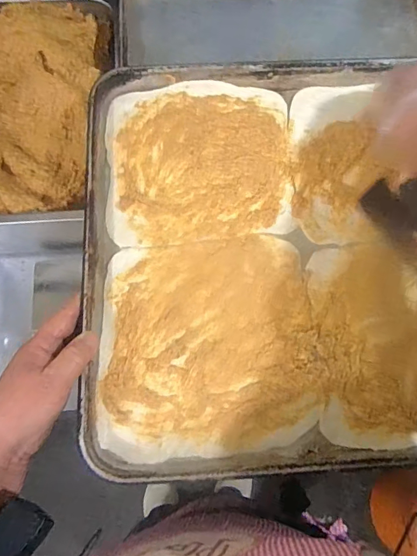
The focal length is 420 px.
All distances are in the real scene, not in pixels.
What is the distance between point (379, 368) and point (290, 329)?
8.5 cm

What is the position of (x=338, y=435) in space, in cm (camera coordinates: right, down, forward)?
(11.1, 13.4, 36.0)

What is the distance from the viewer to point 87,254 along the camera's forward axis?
1.254ft

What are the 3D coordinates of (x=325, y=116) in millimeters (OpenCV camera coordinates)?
(127, -175, 454)

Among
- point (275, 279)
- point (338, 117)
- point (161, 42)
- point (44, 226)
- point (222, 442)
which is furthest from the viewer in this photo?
point (44, 226)

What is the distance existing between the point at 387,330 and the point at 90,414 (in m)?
0.27

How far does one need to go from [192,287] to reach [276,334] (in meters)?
0.09

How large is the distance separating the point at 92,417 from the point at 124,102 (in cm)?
32.5

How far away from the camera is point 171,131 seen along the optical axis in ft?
1.45

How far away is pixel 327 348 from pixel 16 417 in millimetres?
260

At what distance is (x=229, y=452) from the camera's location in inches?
13.96

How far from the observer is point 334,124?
44.9 cm

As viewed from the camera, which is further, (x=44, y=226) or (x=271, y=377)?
(x=44, y=226)

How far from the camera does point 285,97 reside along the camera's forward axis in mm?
469

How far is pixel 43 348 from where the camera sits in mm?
344

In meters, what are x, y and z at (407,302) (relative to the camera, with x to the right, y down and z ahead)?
(0.187, 0.023, 0.395)

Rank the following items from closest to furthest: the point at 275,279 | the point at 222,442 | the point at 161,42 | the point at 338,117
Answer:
1. the point at 222,442
2. the point at 275,279
3. the point at 338,117
4. the point at 161,42

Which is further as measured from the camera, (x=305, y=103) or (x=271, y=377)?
(x=305, y=103)

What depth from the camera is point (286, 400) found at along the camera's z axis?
36.5 cm

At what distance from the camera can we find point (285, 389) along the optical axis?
14.50 inches

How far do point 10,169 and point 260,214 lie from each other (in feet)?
1.03

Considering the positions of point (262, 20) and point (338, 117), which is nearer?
point (338, 117)

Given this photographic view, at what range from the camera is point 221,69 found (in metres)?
0.46
